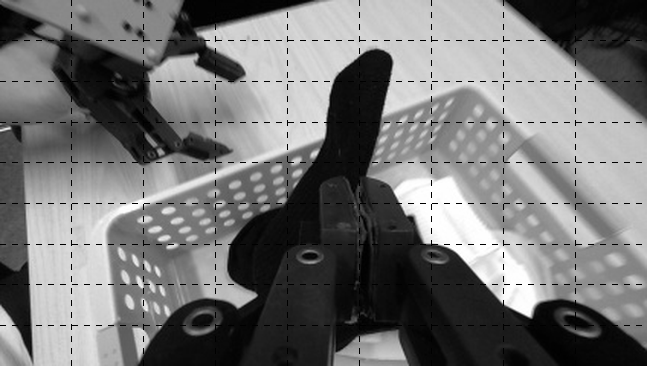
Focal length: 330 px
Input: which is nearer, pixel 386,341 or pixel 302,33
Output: Pixel 386,341.
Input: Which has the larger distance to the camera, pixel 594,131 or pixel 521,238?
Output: Pixel 594,131.
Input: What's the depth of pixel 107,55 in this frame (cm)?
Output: Around 20.8 centimetres.
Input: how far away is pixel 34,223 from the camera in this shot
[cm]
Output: Around 27.7 centimetres.
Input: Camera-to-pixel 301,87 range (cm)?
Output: Around 36.4 centimetres.
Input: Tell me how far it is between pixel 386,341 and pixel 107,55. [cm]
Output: Around 26.2 centimetres.
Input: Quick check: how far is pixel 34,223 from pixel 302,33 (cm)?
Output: Around 33.7 centimetres.
